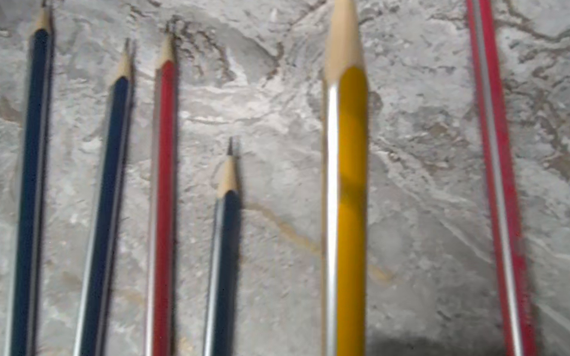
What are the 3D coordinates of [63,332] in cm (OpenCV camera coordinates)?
(-7.5, 5.0, 15.3)

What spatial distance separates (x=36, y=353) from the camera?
0.15 metres

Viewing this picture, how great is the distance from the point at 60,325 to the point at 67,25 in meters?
0.12

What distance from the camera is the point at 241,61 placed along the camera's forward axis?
0.504ft

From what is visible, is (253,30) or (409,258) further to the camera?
(253,30)

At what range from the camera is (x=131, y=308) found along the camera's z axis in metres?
0.14

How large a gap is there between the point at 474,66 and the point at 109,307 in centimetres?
14.2

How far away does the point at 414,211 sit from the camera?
115 mm

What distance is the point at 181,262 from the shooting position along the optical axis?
14.2cm

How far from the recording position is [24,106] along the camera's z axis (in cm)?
18.5

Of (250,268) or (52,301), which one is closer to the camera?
(250,268)

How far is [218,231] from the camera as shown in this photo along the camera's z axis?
13.2 centimetres

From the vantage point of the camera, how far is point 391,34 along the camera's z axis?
132mm

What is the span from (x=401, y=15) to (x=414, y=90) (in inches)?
1.06

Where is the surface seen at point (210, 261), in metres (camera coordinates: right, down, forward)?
(-0.022, 0.024, 0.131)

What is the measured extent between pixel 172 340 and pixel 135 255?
0.102 feet

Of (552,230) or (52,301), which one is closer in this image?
(552,230)
